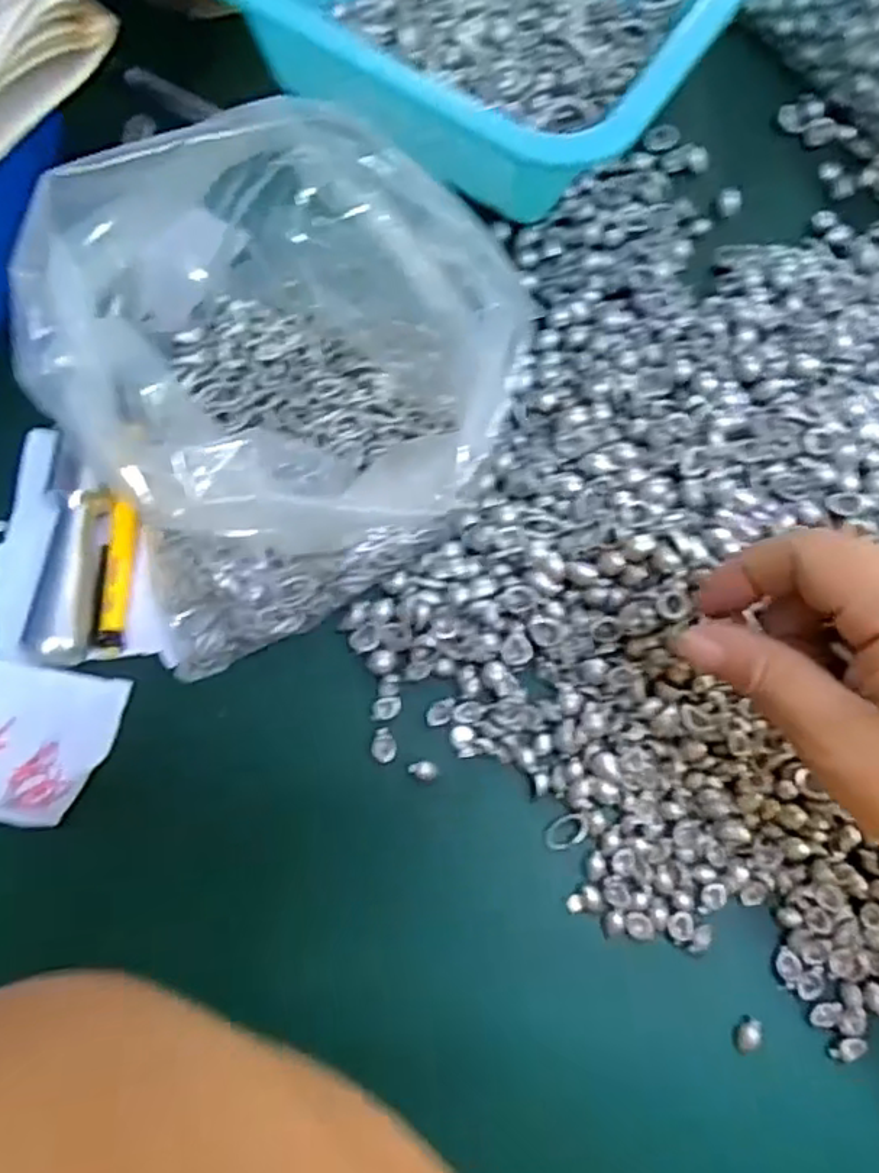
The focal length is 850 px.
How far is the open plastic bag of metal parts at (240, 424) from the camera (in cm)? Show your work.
Edge pixels: (88, 155), (335, 614)
Real size ~ 18.0 cm
Apparent size = sqrt((335 - 88)**2 + (614 - 155)**2) = 521 px
Distance from the camera = focal length * real size / apparent size = 850 * 18.0 / 521 = 29.4 cm
